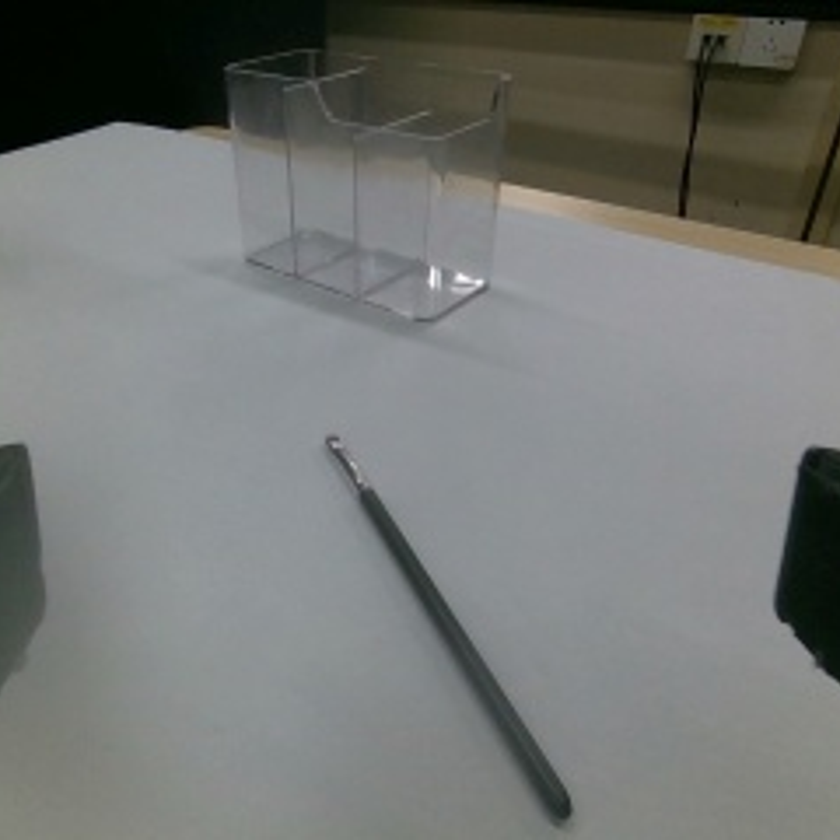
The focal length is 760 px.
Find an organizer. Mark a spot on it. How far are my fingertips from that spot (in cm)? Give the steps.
Where the fingertips would meet: pixel (398, 462), depth: about 11.2 cm
Organizer: pixel (369, 134), depth: about 32.2 cm
Ahead = object depth - fingertip depth = 32.2 - 11.2 = 21.0 cm
Right of the fingertips: about 0.4 cm
Down from the fingertips: about -12.7 cm
Total distance = sqrt(ahead^2 + right^2 + down^2) = sqrt(21.0^2 + 0.4^2 + (-12.7)^2) = 24.5 cm
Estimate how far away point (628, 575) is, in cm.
22.1
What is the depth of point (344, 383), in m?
0.312
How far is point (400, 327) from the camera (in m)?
0.351
